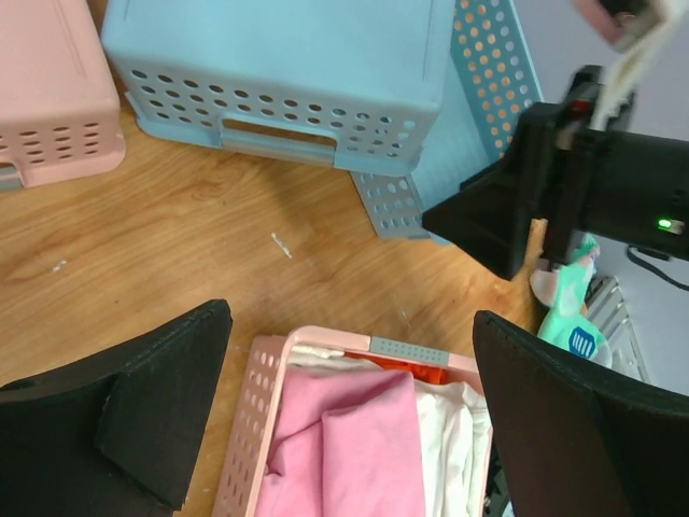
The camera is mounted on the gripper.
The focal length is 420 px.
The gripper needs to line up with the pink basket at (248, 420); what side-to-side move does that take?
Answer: That's 73 mm left.
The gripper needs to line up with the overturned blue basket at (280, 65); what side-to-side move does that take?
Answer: That's 41 mm left.
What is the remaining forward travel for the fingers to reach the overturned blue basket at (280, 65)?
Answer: Around 147 mm forward.
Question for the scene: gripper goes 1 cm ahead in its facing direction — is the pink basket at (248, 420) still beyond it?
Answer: Yes
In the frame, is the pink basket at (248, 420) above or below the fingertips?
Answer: The pink basket at (248, 420) appears below the fingertips in the frame.
